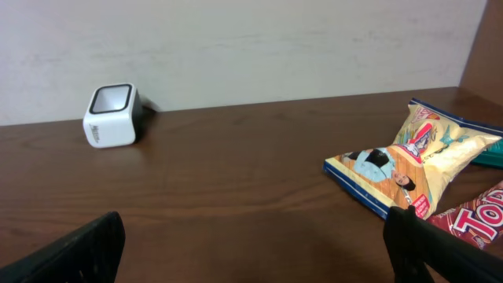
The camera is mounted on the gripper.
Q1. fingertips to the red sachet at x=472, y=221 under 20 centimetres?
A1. No

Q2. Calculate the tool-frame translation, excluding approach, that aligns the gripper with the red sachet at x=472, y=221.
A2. 23.7 centimetres right, 11.9 centimetres down

